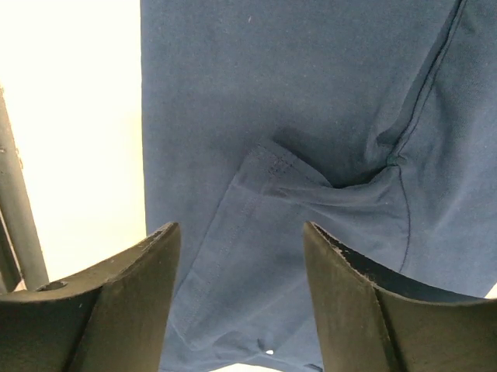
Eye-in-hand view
1. Can you confirm the puckered hem seen at (260, 167) lies to the right of the end effector?
yes
2. 9.5 cm forward along the gripper axis — would that still leave it short of the puckered hem seen at (260, 167)?
no
